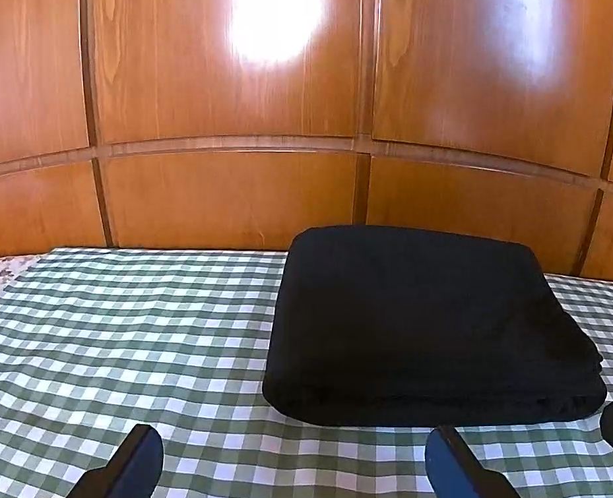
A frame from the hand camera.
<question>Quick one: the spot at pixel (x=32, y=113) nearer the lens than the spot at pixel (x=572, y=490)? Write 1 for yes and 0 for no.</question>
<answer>0</answer>
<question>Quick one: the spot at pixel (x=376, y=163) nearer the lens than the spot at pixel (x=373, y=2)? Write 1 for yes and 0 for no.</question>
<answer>0</answer>
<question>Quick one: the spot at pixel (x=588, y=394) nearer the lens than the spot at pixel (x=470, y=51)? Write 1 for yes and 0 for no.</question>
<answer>1</answer>
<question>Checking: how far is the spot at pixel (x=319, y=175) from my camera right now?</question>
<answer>Around 51.4 cm.</answer>
